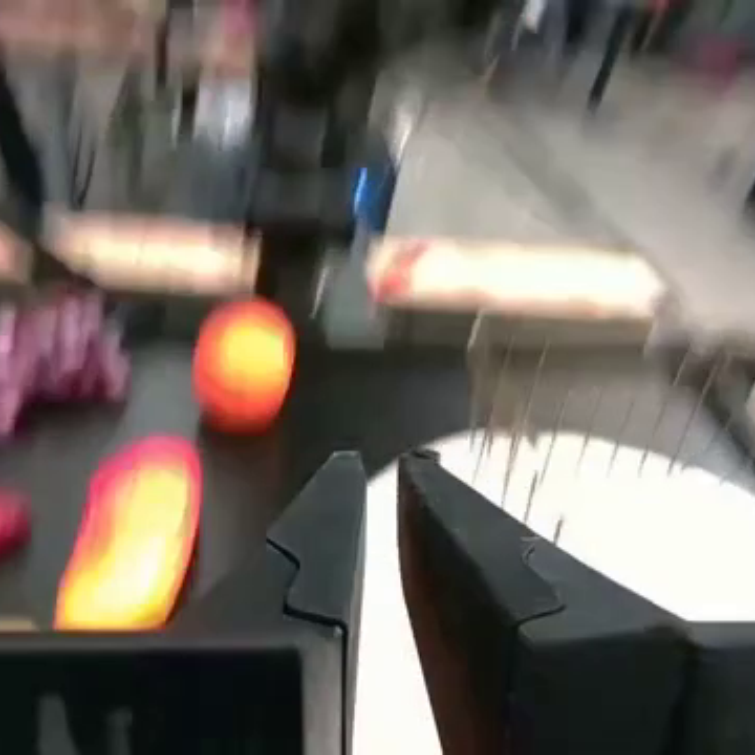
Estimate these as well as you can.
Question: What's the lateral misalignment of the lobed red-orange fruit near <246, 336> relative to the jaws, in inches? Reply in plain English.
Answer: Something like 2.6 inches left.

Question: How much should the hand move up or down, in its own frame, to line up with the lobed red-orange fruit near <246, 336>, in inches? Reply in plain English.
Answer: The gripper should go 3.1 inches down.

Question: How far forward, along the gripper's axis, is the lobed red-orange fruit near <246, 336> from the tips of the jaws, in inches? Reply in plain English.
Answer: Roughly 12.8 inches ahead of the tips.

